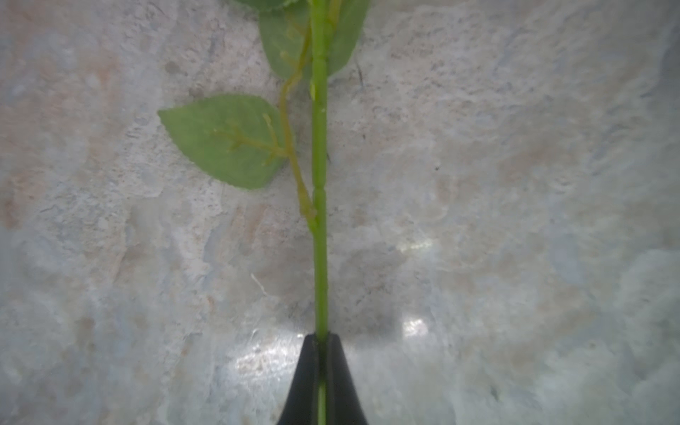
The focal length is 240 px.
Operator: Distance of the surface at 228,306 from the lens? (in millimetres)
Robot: 106
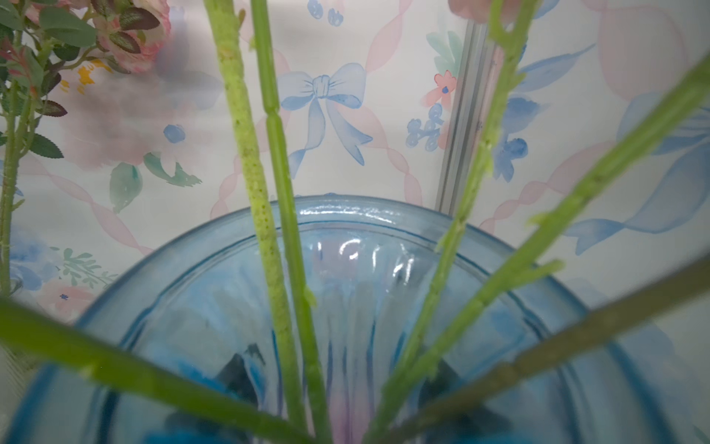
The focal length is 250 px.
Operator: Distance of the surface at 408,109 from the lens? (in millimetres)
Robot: 430
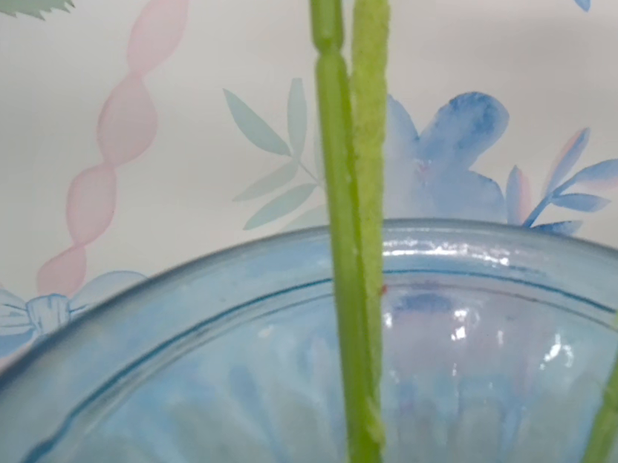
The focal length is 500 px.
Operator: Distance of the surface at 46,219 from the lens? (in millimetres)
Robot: 356
